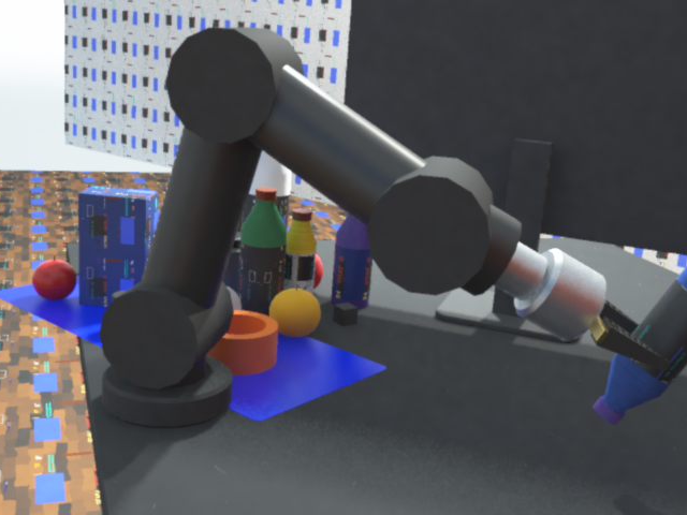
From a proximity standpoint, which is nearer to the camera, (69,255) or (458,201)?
(458,201)

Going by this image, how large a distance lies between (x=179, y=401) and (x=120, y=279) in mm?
396

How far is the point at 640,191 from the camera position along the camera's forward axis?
1.289 metres

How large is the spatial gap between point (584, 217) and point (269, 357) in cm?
53.2

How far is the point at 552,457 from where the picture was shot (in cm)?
94.8

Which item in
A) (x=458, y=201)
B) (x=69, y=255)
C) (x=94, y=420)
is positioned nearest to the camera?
(x=458, y=201)

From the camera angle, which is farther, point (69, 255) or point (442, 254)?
point (69, 255)

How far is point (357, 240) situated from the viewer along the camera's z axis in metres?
1.343

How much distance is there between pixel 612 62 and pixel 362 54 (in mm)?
377

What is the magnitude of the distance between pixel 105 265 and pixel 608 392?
0.731m

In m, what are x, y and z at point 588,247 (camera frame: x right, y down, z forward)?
(0.524, -0.022, 1.890)

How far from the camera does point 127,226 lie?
126.3cm

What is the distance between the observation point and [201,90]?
852mm

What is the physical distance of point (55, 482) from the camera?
6.694ft

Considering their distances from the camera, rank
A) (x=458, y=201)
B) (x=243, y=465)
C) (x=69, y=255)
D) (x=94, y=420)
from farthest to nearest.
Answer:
(x=69, y=255) → (x=94, y=420) → (x=243, y=465) → (x=458, y=201)

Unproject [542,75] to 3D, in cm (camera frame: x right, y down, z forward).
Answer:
(29.2, -26.7, 129.8)

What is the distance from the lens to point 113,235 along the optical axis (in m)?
1.269

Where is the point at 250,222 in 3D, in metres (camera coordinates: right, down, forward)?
(-0.131, -0.049, 1.253)

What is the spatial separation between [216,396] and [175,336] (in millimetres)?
90

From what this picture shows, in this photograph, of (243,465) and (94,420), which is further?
(94,420)

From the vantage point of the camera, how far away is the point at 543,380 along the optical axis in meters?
1.155

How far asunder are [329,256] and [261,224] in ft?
1.390

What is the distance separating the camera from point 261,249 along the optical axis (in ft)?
4.098
